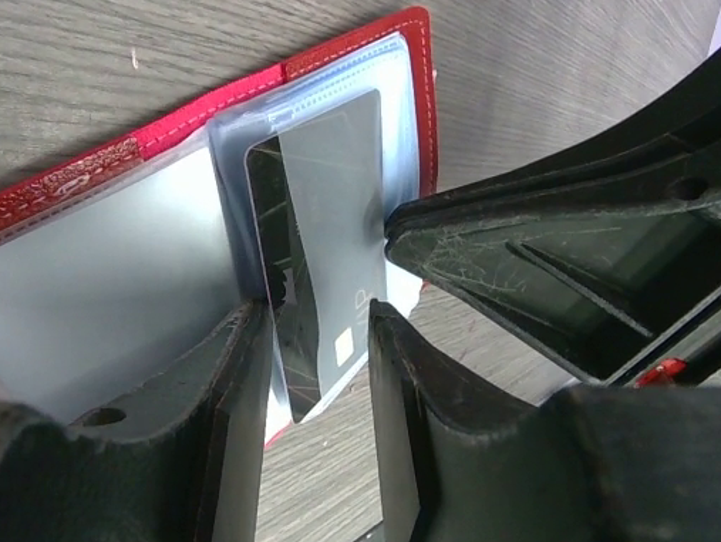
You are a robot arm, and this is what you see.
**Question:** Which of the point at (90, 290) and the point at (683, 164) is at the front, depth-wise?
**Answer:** It looks like the point at (90, 290) is nearer.

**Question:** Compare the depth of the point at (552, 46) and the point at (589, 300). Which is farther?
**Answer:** I'd go with the point at (552, 46).

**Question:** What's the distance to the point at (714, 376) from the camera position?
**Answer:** Approximately 0.167 meters.

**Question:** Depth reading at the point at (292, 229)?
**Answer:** Roughly 0.142 meters.

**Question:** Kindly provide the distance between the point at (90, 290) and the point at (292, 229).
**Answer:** About 0.050 meters apart.

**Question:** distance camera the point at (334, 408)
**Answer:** 0.200 meters.

